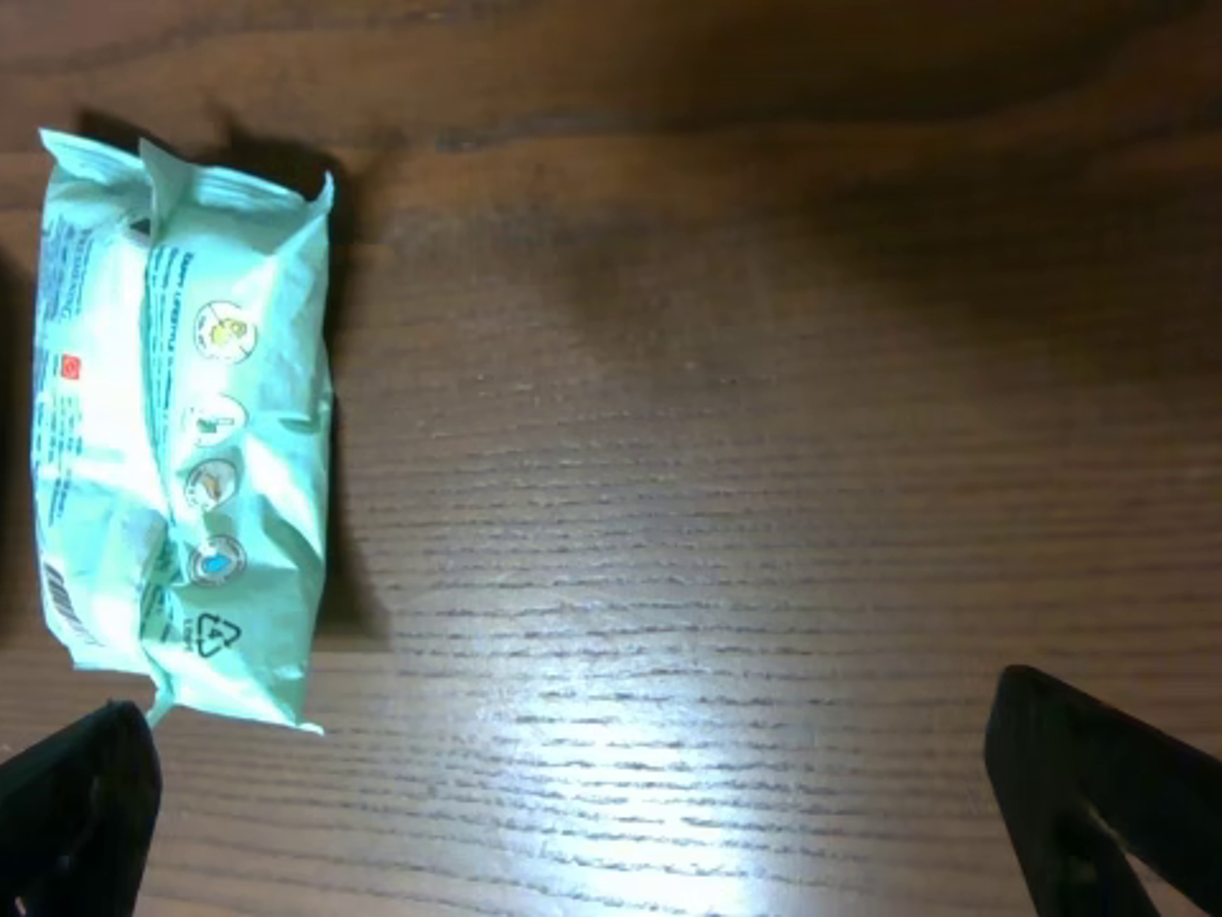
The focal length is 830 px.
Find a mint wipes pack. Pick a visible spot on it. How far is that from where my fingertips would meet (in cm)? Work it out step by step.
Where the fingertips would meet: pixel (548, 758), depth ≈ 9.5 cm
Mint wipes pack: pixel (182, 378), depth ≈ 16.7 cm
Forward = object depth - fingertip depth = 16.7 - 9.5 = 7.2 cm
Right of the fingertips ≈ -7.4 cm
Down from the fingertips ≈ -5.0 cm
Total distance = √(forward² + right² + down²) = √(7.2² + (-7.4)² + (-5.0)²) = 11.5 cm
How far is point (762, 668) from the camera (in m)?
0.179
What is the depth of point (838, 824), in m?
0.180
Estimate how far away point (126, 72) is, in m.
0.190
